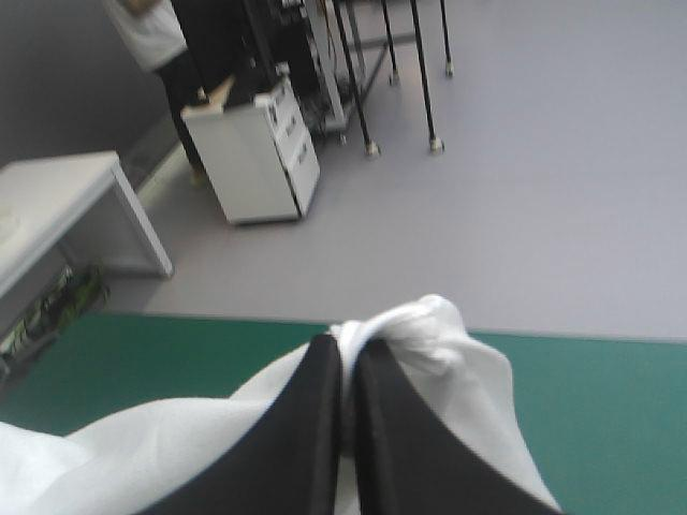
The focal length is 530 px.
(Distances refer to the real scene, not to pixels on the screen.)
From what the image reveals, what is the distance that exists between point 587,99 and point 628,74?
0.327 meters

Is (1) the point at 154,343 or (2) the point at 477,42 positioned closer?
(1) the point at 154,343

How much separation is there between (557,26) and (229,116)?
255.8 centimetres

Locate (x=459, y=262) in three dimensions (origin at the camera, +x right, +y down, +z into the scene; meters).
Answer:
(0.461, 0.117, 2.081)

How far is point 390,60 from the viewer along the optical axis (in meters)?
3.928

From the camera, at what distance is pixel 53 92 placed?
2.707m

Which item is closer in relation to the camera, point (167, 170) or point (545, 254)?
point (545, 254)

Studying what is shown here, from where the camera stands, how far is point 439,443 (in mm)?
77

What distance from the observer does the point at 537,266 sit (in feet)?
6.456

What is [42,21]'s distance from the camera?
8.659ft

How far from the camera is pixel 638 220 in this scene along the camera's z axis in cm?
203.6

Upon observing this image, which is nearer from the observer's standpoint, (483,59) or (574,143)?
(574,143)

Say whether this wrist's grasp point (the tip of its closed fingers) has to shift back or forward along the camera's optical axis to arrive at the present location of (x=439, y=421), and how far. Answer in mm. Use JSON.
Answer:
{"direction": "back", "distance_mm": 38}

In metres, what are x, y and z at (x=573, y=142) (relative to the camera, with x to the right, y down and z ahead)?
(1.105, -0.433, 2.552)

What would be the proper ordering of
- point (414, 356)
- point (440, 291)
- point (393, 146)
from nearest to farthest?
point (414, 356), point (440, 291), point (393, 146)

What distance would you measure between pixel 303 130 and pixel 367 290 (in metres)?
0.976

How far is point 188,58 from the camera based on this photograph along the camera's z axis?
8.230 feet

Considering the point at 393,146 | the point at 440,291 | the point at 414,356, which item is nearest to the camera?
the point at 414,356

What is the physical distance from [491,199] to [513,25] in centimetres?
211.1

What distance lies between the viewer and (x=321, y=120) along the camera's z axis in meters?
3.059

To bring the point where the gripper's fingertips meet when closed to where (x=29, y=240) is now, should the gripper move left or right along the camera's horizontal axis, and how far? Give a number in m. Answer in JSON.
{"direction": "left", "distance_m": 1.052}

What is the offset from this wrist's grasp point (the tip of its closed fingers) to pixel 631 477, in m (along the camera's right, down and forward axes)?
(0.314, 0.236, 0.461)

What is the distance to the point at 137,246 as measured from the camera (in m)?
2.484

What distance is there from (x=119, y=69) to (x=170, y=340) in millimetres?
2757

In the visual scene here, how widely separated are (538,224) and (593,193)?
293 millimetres

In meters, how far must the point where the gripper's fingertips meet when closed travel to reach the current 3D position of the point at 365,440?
0.034

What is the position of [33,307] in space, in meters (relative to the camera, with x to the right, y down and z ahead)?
(-1.425, 0.346, 2.472)
